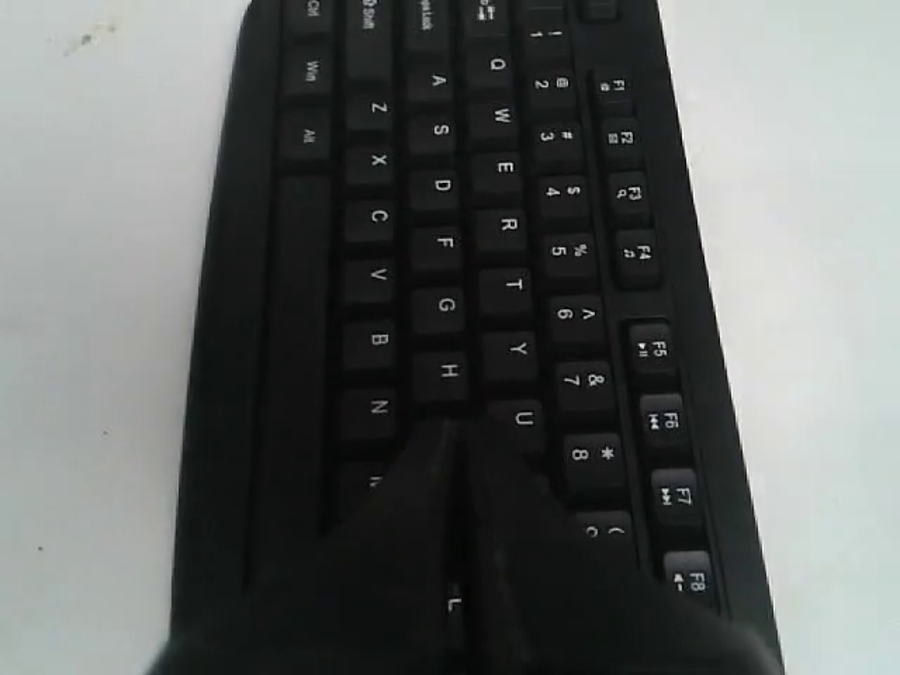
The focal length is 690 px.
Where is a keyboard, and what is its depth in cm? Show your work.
Location: (423, 211)
Edges: (199, 306), (715, 325)
Apparent size = sqrt((715 - 199)**2 + (325 - 306)**2) = 516 px
Physical size ~ 14.5 cm
Distance from the camera = focal length * physical size / apparent size = 690 * 14.5 / 516 = 19.4 cm
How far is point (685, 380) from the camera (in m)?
0.186
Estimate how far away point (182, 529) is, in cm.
17.9
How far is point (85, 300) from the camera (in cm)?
21.4
